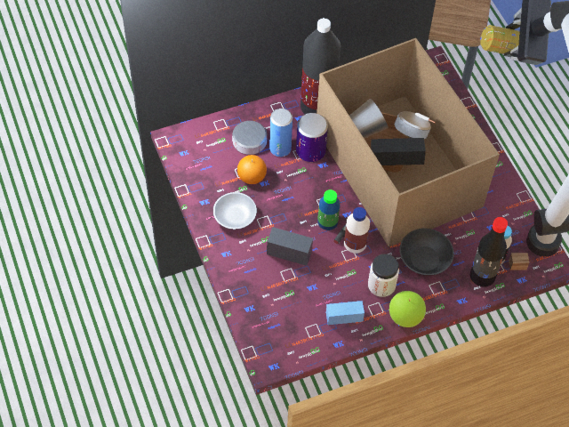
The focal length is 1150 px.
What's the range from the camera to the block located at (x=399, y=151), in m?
Depth: 2.72 m.

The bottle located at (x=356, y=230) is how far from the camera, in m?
I'd say 2.62 m.

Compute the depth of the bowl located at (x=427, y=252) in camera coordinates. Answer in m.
Looks like 2.70 m.

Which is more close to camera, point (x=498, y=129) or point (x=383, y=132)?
That's point (x=383, y=132).

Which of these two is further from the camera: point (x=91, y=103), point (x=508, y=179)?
Point (x=91, y=103) is further.

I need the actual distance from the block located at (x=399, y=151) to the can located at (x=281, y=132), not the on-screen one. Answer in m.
Straight line: 0.29 m.

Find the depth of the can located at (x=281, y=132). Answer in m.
Roughly 2.75 m from the viewpoint.

